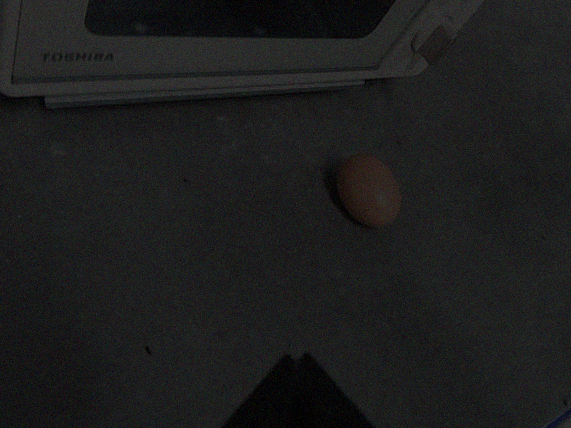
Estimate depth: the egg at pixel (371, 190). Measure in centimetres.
Close to 42.9 cm.
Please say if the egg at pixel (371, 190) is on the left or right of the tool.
Right, as far as I can tell.
